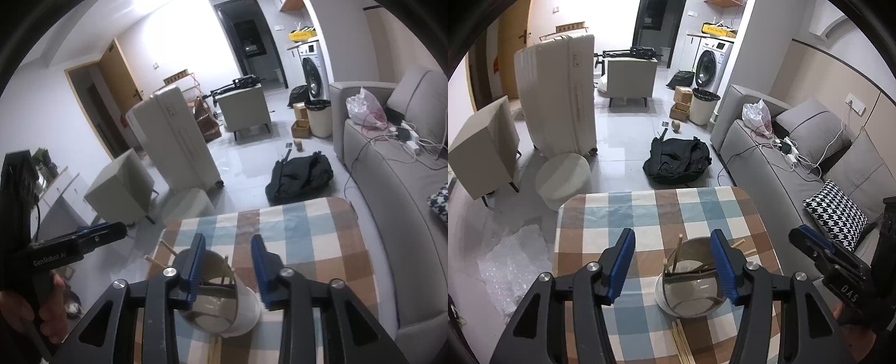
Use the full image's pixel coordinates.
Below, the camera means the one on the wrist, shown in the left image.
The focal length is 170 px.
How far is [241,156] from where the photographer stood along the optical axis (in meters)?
1.442

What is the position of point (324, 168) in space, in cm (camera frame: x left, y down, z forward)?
(-52.9, -14.8, 84.2)

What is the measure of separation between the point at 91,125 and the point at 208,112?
181.0 cm

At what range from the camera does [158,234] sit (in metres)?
1.060

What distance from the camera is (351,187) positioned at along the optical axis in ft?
2.606

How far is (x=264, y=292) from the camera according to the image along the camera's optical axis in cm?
7.4

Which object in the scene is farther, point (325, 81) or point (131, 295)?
point (325, 81)

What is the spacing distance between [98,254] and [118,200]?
0.670 m

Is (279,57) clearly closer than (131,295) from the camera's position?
No

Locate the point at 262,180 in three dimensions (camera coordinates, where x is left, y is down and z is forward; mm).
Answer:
(-223, -94, 1127)

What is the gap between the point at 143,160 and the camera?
239.5 centimetres

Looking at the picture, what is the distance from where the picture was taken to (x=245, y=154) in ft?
4.746

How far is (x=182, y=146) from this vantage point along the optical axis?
896 mm

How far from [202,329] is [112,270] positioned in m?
1.141

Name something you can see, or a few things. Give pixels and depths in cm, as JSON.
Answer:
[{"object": "cup", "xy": [243, 308], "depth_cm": 20.8}]

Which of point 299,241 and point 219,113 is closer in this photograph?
point 299,241

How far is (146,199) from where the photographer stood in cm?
114.0

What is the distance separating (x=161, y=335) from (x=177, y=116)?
93.1 centimetres
